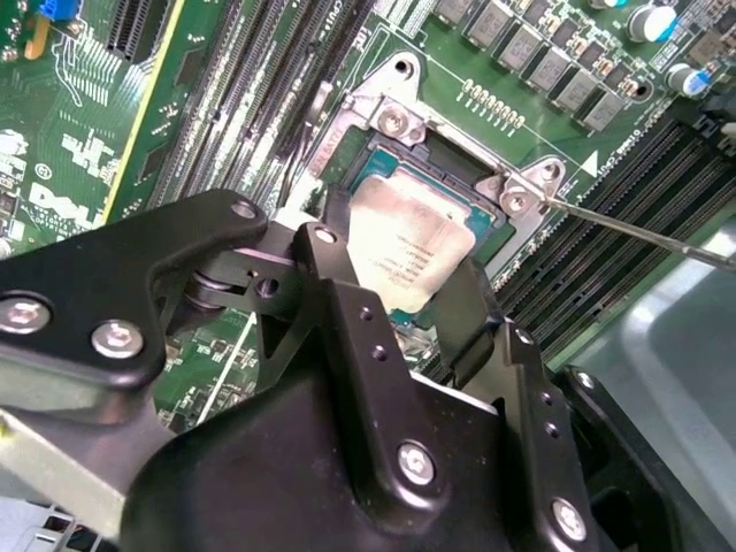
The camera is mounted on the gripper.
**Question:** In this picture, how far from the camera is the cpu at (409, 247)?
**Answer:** approx. 15.2 centimetres

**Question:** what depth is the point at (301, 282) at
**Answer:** approx. 10.7 centimetres

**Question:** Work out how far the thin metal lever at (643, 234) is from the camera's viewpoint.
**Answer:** approx. 10.9 centimetres

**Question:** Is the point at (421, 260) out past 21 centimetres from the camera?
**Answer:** no

